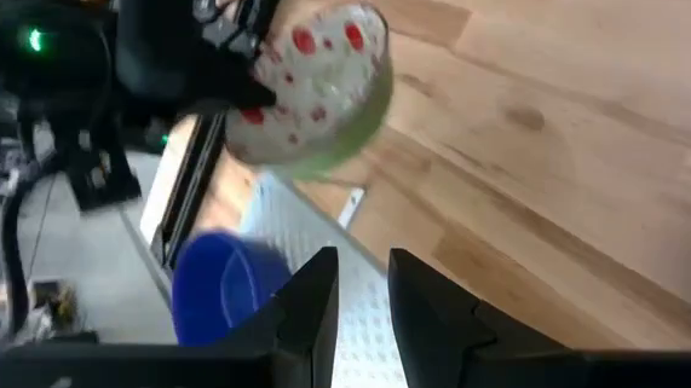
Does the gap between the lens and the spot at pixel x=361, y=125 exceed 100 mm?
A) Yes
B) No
A
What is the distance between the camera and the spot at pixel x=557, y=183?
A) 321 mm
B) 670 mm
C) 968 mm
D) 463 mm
A
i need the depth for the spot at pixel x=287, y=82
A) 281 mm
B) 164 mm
A
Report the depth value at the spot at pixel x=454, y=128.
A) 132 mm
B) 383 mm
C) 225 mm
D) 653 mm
B
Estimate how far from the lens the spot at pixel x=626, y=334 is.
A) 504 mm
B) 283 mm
B
